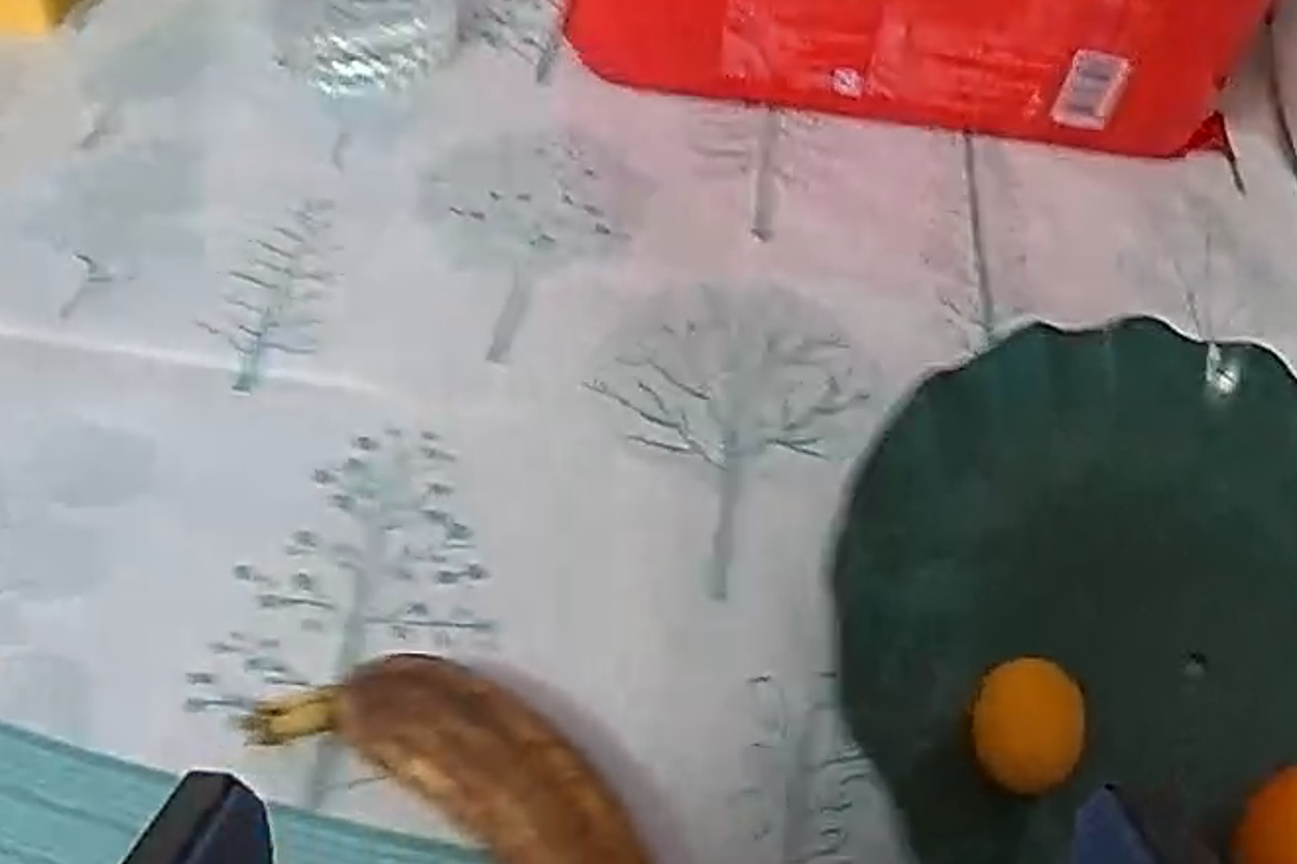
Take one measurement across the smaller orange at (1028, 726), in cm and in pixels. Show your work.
True size ≈ 3.8 cm
Endpoints: (1028, 656), (1028, 798)
Apparent size = 798 − 656 = 142 px
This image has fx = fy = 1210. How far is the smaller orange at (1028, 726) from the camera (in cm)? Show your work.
Distance from the camera = focal length × true size ÷ apparent size = 1210 × 3.8 ÷ 142 = 32.4 cm
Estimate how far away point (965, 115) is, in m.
0.482
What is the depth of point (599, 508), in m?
0.371
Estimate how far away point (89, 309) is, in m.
0.404
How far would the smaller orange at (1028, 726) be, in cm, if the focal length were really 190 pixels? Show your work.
Distance from the camera = focal length × true size ÷ apparent size = 190 × 3.8 ÷ 142 = 5.1 cm
